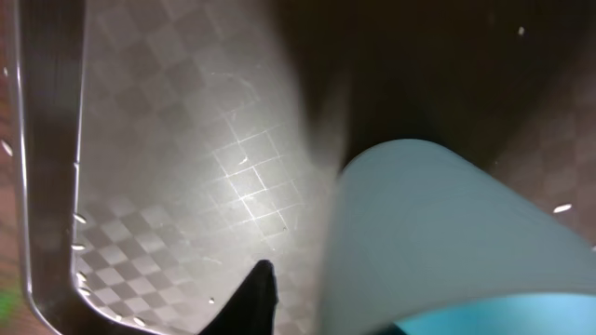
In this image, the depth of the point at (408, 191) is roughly 9.3 cm.
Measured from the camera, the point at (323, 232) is 14.5 cm away.
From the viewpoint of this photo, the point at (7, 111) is 12.4 cm away.
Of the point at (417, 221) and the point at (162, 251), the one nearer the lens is the point at (417, 221).
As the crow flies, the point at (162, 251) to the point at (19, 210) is 6.6 cm.
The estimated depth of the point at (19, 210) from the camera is 13.9 cm.
